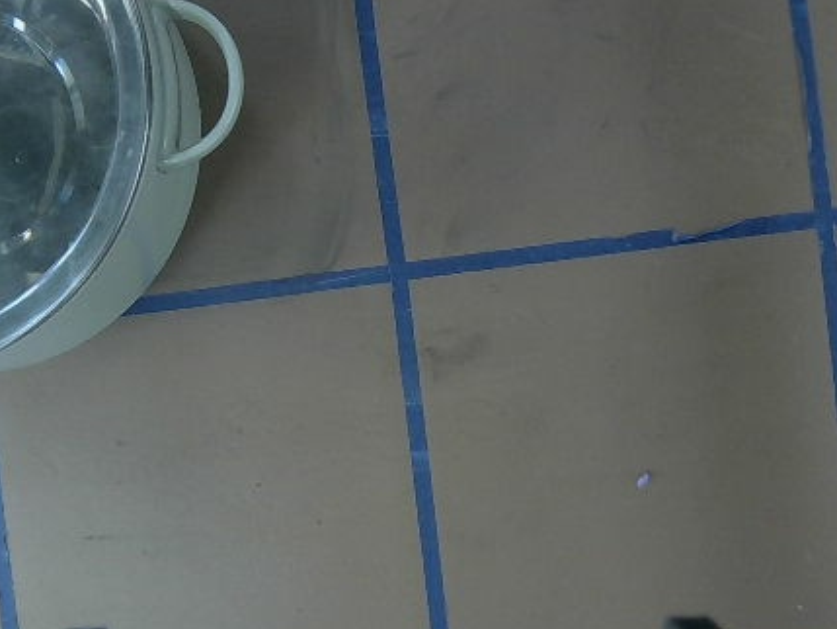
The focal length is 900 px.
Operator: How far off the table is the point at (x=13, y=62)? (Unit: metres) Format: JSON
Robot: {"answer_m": 0.072}
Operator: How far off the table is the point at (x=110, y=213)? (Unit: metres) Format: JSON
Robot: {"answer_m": 0.132}
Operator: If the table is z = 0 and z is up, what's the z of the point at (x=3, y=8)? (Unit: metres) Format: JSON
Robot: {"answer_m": 0.077}
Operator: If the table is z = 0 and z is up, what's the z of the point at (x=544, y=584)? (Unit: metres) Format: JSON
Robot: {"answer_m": 0.000}
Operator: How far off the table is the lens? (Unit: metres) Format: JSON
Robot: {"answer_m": 0.504}
